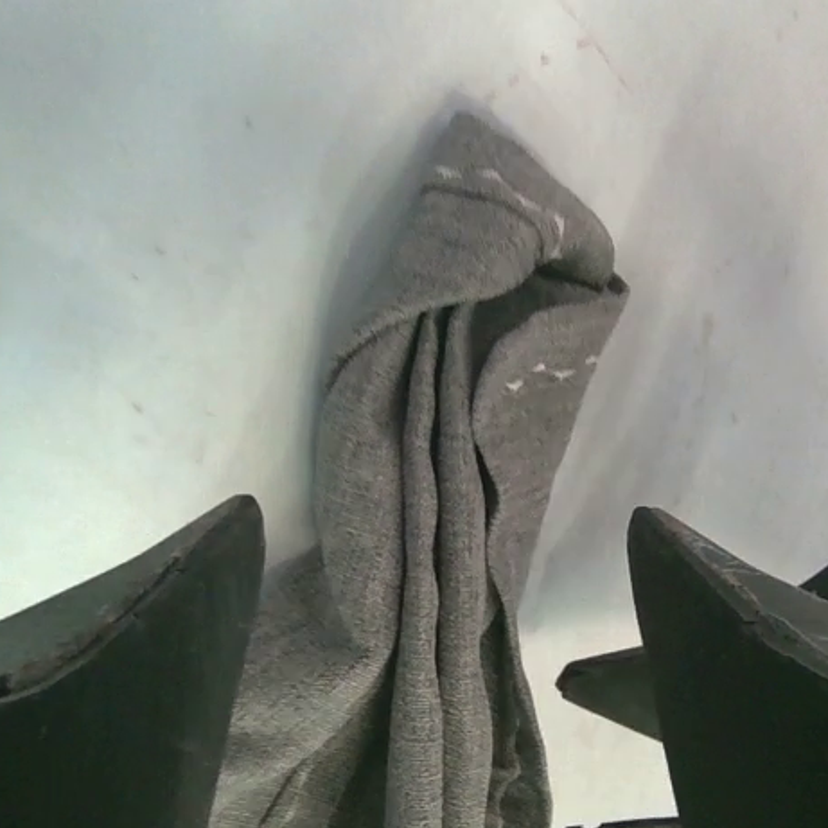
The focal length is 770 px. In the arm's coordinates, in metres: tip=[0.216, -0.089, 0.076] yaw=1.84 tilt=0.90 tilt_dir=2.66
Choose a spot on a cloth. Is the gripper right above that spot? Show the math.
Cloth: pixel (343, 731)
Going straight down, the gripper lands at: (267, 447)
Offset right in the image ≈ 0.005 m
Offset up in the image ≈ -0.076 m
Image right, in the arm's axes = (cos(yaw), sin(yaw)) = (cos(1.84), sin(1.84)) = (-0.266, 0.964)
Image up, in the arm's axes = (-sin(yaw), cos(yaw)) = (-0.964, -0.266)
Move = offset right · image right + offset up · image up = 0.005 · (-0.266, 0.964) + (-0.076) · (-0.964, -0.266) = (0.072, 0.025) m
Target = tip + move = (0.216, -0.089) + (0.072, 0.025) = (0.288, -0.064) m
Distance to move = √(0.072² + 0.025²) = 0.076 m
Lined up (within 0.02 m)? 0.076 ≥ 0.02, so no
